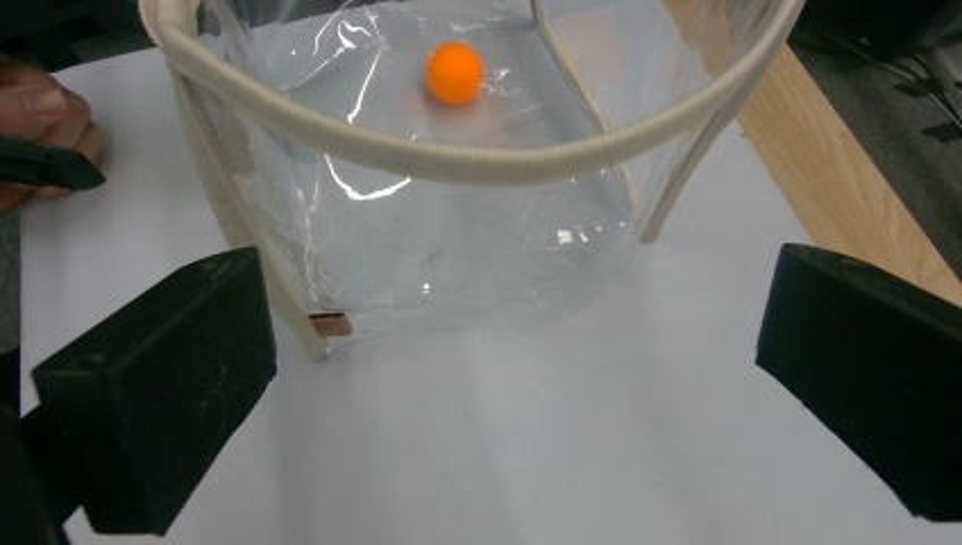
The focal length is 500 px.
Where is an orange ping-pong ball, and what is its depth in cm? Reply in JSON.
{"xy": [454, 64], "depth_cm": 34.0}
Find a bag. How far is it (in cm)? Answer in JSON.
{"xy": [432, 214], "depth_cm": 32.9}
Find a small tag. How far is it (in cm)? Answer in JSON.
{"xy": [332, 323], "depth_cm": 25.1}
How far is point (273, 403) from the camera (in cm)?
28.2
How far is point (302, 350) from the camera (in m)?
0.294
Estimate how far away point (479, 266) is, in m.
0.317
